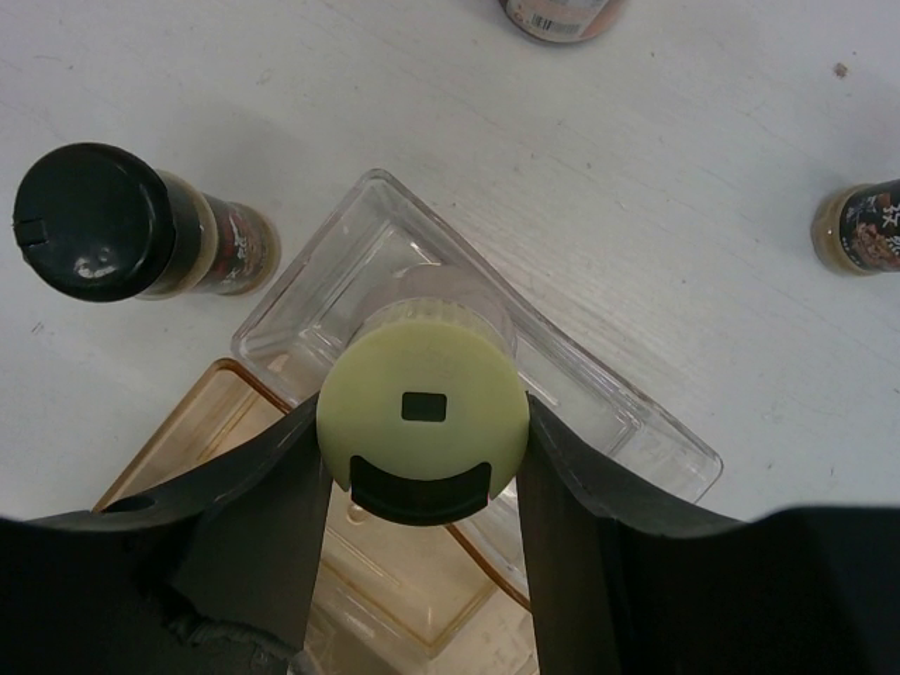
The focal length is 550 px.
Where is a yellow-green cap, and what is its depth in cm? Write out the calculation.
Position in the image: (419, 401)
Edges: (321, 390), (526, 405)
Size in the image = sqrt((526 - 321)**2 + (405 - 390)**2) = 206 px
Actual size ~ 4.6 cm
Distance from the camera = focal length * actual size / size in the image = 550 * 4.6 / 206 = 12.3 cm
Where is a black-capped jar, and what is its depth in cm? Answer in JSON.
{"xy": [99, 225], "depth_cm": 13.8}
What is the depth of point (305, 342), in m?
0.247
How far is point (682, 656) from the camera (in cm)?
5.4
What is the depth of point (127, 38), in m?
0.233
